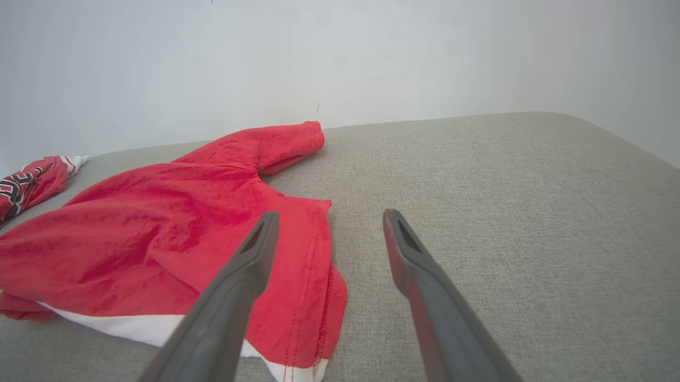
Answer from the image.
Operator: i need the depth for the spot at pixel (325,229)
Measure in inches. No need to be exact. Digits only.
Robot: 8
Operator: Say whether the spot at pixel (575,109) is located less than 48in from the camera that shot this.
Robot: yes
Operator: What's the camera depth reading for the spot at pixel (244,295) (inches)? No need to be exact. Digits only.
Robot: 3
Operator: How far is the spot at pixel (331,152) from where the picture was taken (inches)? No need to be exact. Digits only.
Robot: 15
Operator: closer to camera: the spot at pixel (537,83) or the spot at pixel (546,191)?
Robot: spot at pixel (546,191)
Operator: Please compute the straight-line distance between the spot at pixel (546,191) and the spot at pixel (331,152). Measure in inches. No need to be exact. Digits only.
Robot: 10
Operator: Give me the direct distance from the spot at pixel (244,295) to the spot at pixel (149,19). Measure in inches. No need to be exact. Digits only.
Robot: 31
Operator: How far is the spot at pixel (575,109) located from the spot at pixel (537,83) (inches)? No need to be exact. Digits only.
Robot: 5
